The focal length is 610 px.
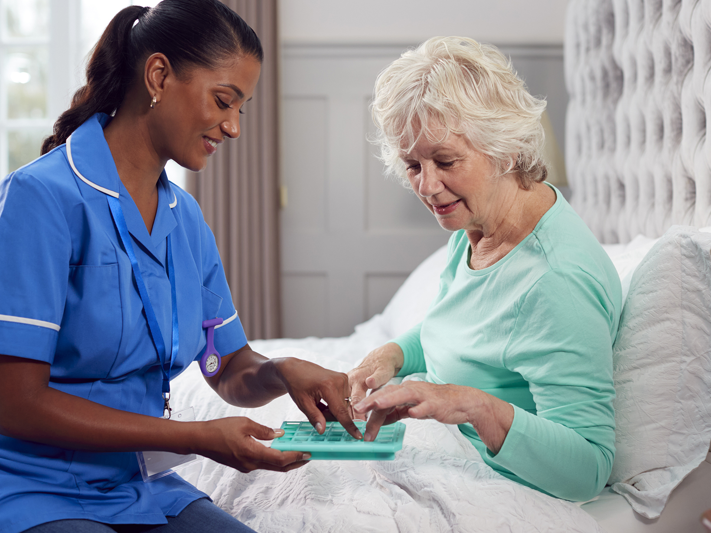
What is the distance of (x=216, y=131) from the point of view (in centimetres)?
109

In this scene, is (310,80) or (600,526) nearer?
(600,526)

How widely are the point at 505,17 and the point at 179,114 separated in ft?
8.67

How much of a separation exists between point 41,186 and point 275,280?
2.38m

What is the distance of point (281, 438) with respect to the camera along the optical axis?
989 mm

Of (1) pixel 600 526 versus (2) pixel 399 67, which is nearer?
(1) pixel 600 526

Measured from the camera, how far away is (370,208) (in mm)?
3350

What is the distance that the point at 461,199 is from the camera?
1.24m

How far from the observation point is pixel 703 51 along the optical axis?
1.70m

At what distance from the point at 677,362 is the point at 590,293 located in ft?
0.74

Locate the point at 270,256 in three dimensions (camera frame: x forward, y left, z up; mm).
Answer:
(3263, 457, 53)

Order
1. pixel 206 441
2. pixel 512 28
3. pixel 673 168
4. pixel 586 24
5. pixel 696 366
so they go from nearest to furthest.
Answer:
pixel 206 441
pixel 696 366
pixel 673 168
pixel 586 24
pixel 512 28

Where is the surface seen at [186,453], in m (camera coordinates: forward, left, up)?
(0.94, 0.26, -0.29)

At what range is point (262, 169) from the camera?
10.7ft

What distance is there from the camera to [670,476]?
1093 millimetres

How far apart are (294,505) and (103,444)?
0.38 meters

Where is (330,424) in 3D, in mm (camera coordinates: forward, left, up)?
(1103, 45, -284)

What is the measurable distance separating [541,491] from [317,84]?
265 cm

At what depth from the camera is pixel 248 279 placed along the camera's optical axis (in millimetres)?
3291

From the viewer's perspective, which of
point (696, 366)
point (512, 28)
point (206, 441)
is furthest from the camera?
point (512, 28)

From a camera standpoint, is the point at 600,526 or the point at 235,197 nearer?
the point at 600,526

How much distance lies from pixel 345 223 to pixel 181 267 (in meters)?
2.25

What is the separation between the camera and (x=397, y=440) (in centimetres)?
96
